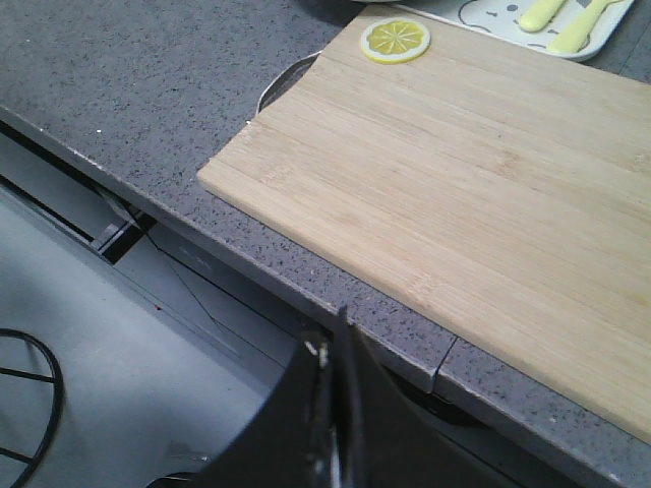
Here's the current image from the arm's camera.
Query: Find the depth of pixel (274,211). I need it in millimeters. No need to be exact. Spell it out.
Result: Three hundred forty-five millimetres
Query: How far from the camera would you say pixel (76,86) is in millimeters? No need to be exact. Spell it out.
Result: Four hundred sixty-nine millimetres
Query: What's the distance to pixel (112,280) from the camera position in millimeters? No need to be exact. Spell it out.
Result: One thousand three hundred seventy-four millimetres
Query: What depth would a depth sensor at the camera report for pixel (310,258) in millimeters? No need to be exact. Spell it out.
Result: Three hundred thirty-seven millimetres
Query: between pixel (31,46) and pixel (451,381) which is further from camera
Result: Pixel (31,46)
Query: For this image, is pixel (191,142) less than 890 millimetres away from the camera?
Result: Yes
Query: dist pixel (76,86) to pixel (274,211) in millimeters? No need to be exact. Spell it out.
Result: Two hundred sixty-one millimetres
